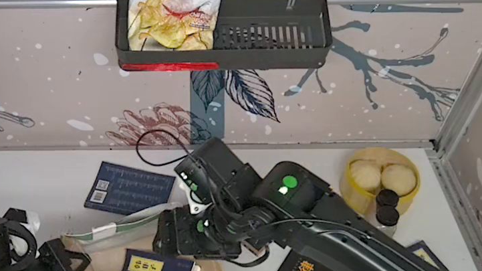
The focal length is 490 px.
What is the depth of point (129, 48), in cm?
91.5
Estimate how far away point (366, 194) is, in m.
1.059
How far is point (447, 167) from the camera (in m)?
1.253
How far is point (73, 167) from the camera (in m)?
1.228
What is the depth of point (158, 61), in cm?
90.7
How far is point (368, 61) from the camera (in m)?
1.102
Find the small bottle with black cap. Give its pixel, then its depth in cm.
(387, 215), 97.8 cm
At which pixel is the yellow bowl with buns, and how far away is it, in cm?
(370, 172), 109.3 cm
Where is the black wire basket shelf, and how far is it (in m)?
(273, 32), 0.958 m
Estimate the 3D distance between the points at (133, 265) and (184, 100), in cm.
43.7
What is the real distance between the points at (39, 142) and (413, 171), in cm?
90.7
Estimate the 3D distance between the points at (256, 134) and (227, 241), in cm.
68.8
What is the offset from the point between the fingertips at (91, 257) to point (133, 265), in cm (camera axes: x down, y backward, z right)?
4.2, -17.4, 4.9
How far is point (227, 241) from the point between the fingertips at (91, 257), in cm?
27.8
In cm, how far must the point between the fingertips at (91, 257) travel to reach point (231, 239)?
28.7
